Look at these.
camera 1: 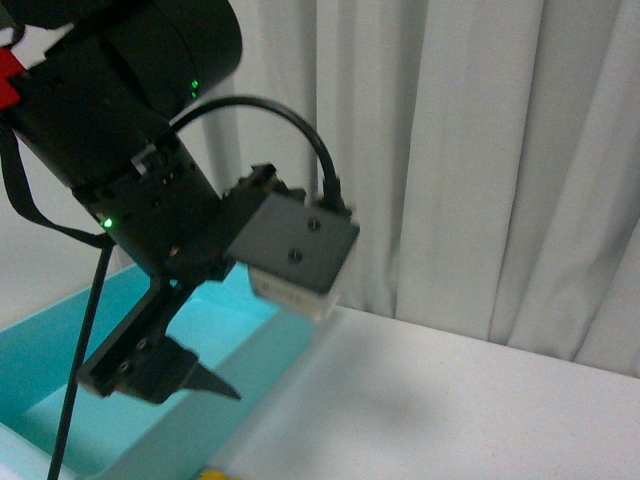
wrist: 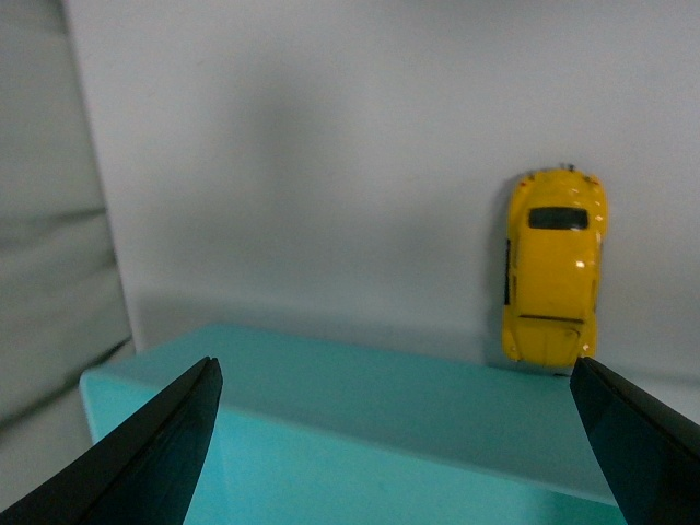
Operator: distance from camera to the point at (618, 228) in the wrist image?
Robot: 8.6 inches.
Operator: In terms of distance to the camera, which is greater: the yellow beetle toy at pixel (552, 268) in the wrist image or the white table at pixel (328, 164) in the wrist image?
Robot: The white table is further.
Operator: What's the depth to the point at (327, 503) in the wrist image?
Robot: I'd estimate 13.5 inches.
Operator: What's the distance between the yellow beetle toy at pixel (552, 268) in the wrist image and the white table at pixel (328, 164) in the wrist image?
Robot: Close to 5.7 inches.
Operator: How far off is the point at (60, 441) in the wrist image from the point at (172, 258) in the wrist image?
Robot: 5.9 inches or so.
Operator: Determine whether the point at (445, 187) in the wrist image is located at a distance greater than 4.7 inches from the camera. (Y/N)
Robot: Y
